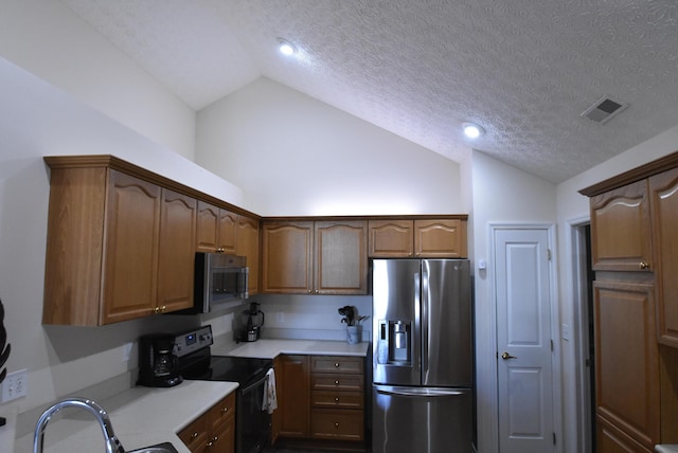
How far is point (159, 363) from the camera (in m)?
2.482
